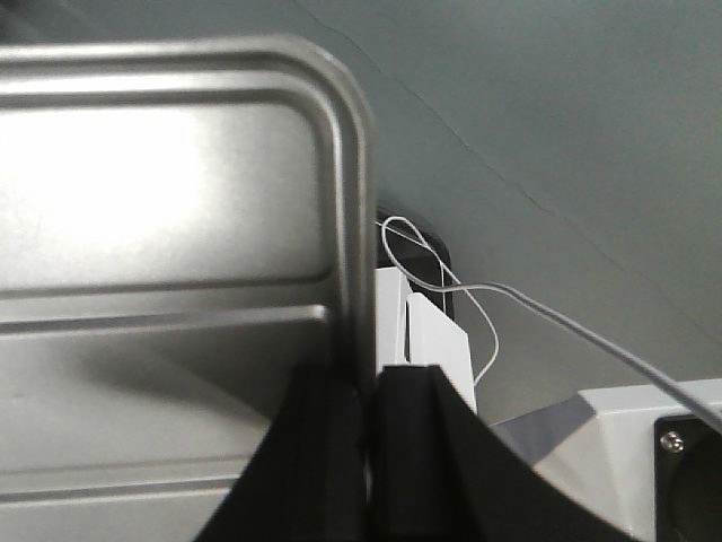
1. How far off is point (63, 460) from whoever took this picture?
Around 127mm.
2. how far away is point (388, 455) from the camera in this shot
88mm, roughly.
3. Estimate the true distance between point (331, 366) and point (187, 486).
They're about 51mm apart.
